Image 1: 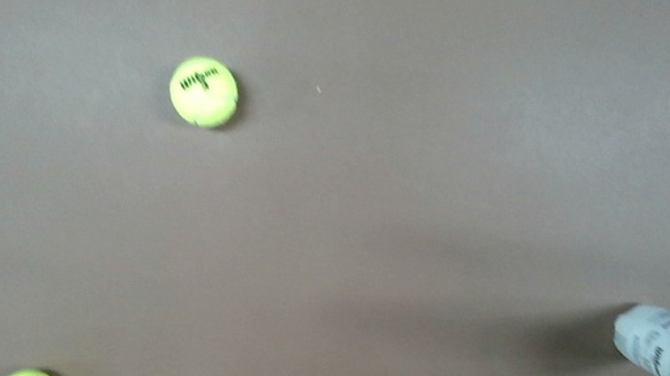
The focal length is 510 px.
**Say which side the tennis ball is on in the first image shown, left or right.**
left

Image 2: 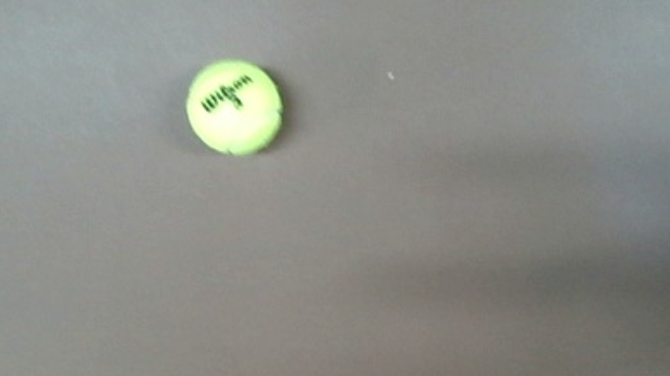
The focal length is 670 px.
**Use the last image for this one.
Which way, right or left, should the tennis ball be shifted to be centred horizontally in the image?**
right

